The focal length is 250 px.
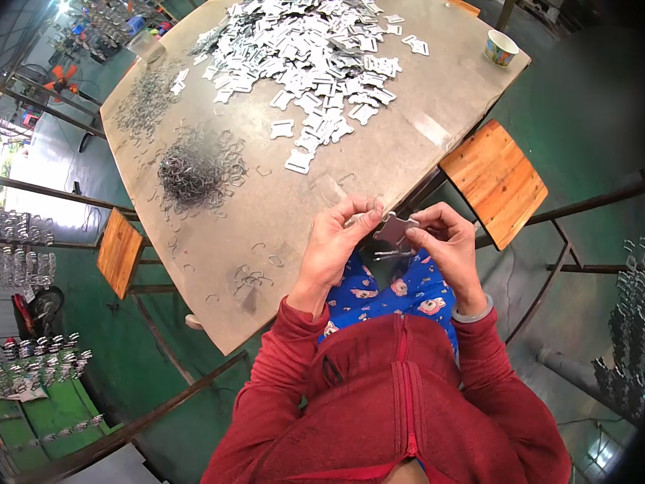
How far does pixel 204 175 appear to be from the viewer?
47.0 centimetres

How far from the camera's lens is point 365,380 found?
263 millimetres

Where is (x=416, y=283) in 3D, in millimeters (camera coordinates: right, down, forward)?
(229, 99, 568)

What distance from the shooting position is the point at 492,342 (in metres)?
0.27

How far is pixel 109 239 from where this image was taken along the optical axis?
75.6 centimetres

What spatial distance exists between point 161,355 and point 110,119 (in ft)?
4.99

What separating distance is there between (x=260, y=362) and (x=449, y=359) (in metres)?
0.32

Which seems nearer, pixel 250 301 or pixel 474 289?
pixel 474 289

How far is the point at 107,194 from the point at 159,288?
1.59 meters

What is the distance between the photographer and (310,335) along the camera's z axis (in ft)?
1.01

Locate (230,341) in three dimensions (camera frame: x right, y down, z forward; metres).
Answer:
(-0.192, 0.210, 0.466)

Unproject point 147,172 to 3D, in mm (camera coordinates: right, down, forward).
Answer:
(-485, -199, 547)

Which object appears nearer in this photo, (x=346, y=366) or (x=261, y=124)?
(x=346, y=366)

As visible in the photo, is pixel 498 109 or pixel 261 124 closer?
pixel 261 124

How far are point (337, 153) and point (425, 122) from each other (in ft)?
0.67

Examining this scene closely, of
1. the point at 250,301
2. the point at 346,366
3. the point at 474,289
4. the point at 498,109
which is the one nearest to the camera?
the point at 474,289

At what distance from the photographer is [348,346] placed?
0.40 metres

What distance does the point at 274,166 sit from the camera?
48.3 centimetres

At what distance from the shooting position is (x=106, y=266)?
75.0cm

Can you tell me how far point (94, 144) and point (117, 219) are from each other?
2.07 metres

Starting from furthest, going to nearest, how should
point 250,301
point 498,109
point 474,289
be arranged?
point 498,109 → point 250,301 → point 474,289

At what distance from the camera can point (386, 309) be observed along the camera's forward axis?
1.621 feet

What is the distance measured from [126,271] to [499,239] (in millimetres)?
1249
